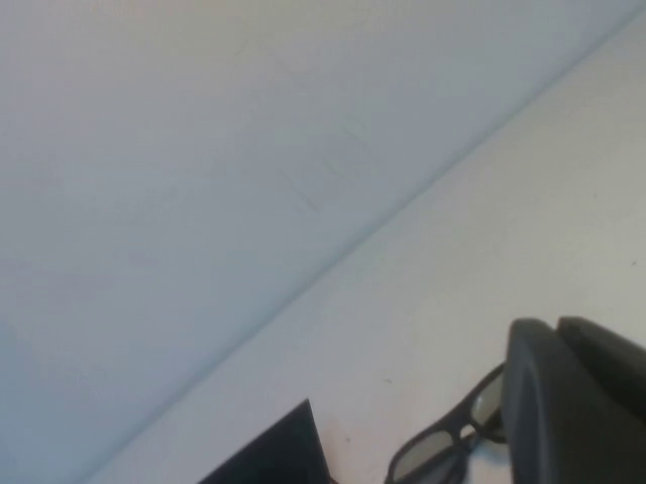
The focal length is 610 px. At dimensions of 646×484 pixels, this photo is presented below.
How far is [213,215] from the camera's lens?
777mm

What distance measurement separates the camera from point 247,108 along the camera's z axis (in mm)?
715

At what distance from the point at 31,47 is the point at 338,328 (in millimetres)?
456

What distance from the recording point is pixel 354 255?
838 millimetres

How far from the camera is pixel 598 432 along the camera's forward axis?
0.061m

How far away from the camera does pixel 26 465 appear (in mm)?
954

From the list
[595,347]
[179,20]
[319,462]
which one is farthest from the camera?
[179,20]

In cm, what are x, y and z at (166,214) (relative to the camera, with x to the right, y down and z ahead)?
(-19.4, -5.1, 76.9)

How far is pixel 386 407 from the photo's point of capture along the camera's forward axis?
53.5 centimetres

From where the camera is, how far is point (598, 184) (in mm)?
536

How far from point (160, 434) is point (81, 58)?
528mm

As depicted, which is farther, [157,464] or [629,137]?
[157,464]

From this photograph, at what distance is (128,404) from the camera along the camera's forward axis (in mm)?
931

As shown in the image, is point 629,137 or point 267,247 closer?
point 629,137

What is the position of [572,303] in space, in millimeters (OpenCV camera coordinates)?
(184, 35, 451)

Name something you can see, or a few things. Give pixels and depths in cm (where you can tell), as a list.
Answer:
- glasses [435,453]
- pale wall [202,152]: 73.4 cm
- case [278,459]: 48.3 cm

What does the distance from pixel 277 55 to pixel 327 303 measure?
1.017 ft

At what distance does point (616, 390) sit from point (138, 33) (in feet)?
2.238
